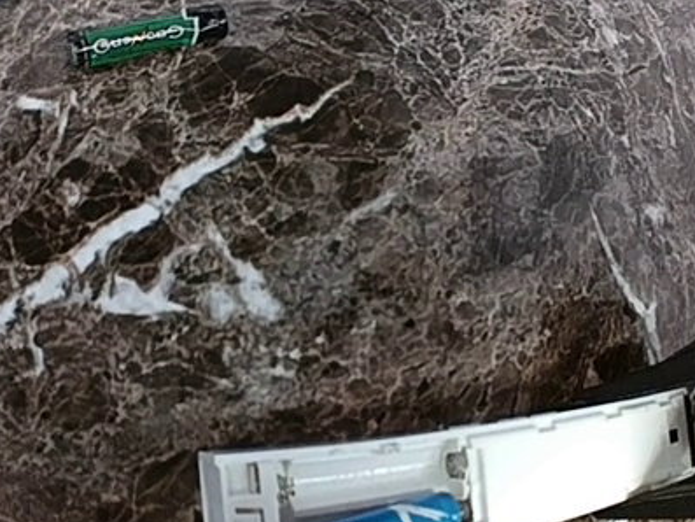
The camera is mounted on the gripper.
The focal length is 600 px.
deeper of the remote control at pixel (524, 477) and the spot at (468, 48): spot at (468, 48)
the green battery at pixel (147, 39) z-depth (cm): 14
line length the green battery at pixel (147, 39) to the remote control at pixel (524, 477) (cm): 14
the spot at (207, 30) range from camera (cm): 15
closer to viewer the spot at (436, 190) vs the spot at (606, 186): spot at (436, 190)
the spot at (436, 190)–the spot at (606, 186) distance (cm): 8
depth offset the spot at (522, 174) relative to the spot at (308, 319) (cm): 4
